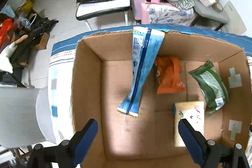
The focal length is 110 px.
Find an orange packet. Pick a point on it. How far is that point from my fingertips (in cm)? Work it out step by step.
Where the fingertips would meet: pixel (137, 117), depth ≈ 13.1 cm
Orange packet: pixel (170, 76), depth ≈ 19.0 cm
Forward = object depth − fingertip depth = 19.0 − 13.1 = 5.9 cm
Right of the fingertips ≈ 5.8 cm
Down from the fingertips ≈ -5.6 cm
Total distance = √(forward² + right² + down²) = √(5.9² + 5.8² + (-5.6)²) = 10.0 cm
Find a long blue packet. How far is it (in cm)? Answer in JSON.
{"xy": [142, 67], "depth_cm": 15.6}
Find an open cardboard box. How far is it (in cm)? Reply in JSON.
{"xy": [87, 81], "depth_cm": 17.2}
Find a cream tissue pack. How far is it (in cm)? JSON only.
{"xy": [190, 117], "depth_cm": 19.0}
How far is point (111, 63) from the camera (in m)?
0.243
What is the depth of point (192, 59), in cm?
24.0
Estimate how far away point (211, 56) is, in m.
0.210
